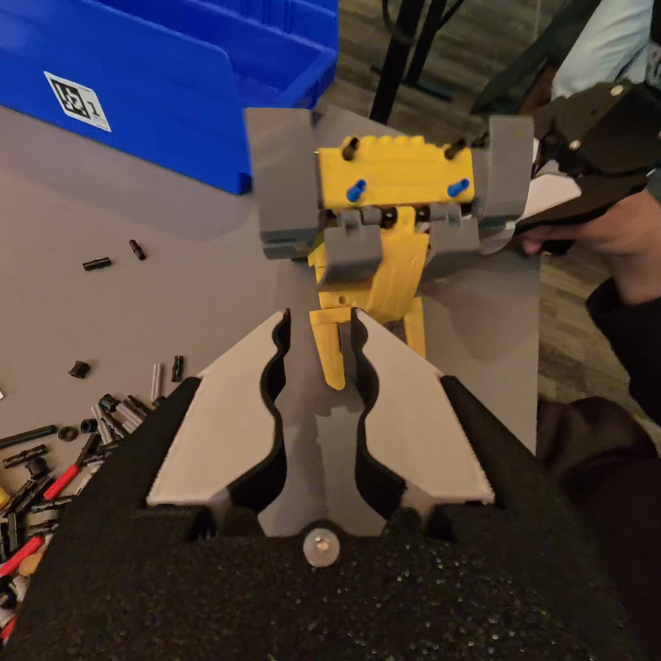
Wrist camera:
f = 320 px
### Looking at this photo, is the point at <647, 12> or the point at <641, 158> farther from where the picture was taken?
the point at <647, 12>

### Looking at this photo, is the point at <529, 270> or the point at <197, 59> farther from where the picture was taken?
the point at <529, 270>

### Looking at this photo, is the point at <298, 41> or the point at <144, 83> farther from where the picture was taken?
the point at <298, 41>

### The point at <197, 59> to the point at <38, 141>, how far?
approx. 17.8 centimetres

### In this picture, how far from the camera is the point at <38, 141>?
approx. 26.5 centimetres

### Based on this photo, what's the distance between the point at <529, 270> and the point at <647, 12>?
approx. 149.6 centimetres

